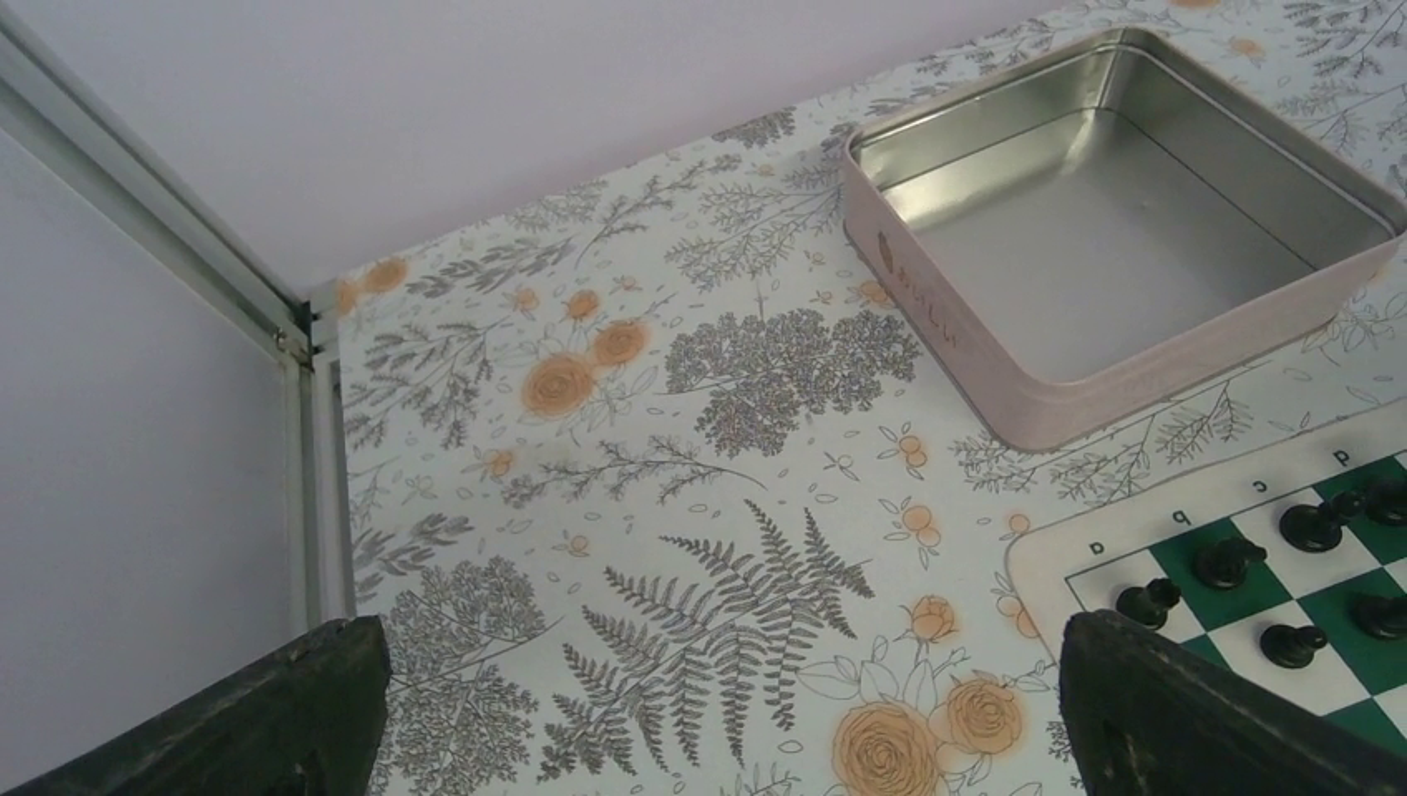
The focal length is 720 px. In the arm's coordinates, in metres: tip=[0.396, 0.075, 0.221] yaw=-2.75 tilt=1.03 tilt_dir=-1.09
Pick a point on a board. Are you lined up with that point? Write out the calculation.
Board: at (1130, 543)
Spot straight below the gripper: (808, 792)
Gap right in the picture ≈ 0.141 m
Gap up in the picture ≈ 0.089 m
Picture right, in the arm's axes = (cos(yaw), sin(yaw)) = (cos(-2.75), sin(-2.75)) = (-0.924, -0.382)
Picture up, in the arm's axes = (-sin(yaw), cos(yaw)) = (0.382, -0.924)
Move = gap right × picture right + gap up × picture up = 0.141 × (-0.924, -0.382) + 0.089 × (0.382, -0.924) = (-0.096, -0.136) m
New position = tip + move = (0.396, 0.075) + (-0.096, -0.136) = (0.300, -0.061) m
Distance to move = √((-0.096)² + (-0.136)²) = 0.166 m
Lined up (within 0.02 m)? 0.166 ≥ 0.02, so no
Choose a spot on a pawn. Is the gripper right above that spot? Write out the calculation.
Pawn: at (1291, 645)
Spot straight below the gripper: (808, 792)
Gap right in the picture ≈ 0.179 m
Gap up in the picture ≈ 0.044 m
Picture right, in the arm's axes = (cos(yaw), sin(yaw)) = (cos(-2.75), sin(-2.75)) = (-0.924, -0.382)
Picture up, in the arm's axes = (-sin(yaw), cos(yaw)) = (0.382, -0.924)
Move = gap right × picture right + gap up × picture up = 0.179 × (-0.924, -0.382) + 0.044 × (0.382, -0.924) = (-0.149, -0.109) m
New position = tip + move = (0.396, 0.075) + (-0.149, -0.109) = (0.247, -0.034) m
Distance to move = √((-0.149)² + (-0.109)²) = 0.185 m
Lined up (within 0.02 m)? 0.185 ≥ 0.02, so no
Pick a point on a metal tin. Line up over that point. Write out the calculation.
Metal tin: at (1110, 232)
Spot straight below the gripper: (808, 792)
Gap right in the picture ≈ 0.182 m
Gap up in the picture ≈ 0.262 m
Picture right, in the arm's axes = (cos(yaw), sin(yaw)) = (cos(-2.75), sin(-2.75)) = (-0.924, -0.382)
Picture up, in the arm's axes = (-sin(yaw), cos(yaw)) = (0.382, -0.924)
Move = gap right × picture right + gap up × picture up = 0.182 × (-0.924, -0.382) + 0.262 × (0.382, -0.924) = (-0.068, -0.312) m
New position = tip + move = (0.396, 0.075) + (-0.068, -0.312) = (0.328, -0.237) m
Distance to move = √((-0.068)² + (-0.312)²) = 0.319 m
Lined up to begin with (within 0.02 m)? 0.319 ≥ 0.02, so no
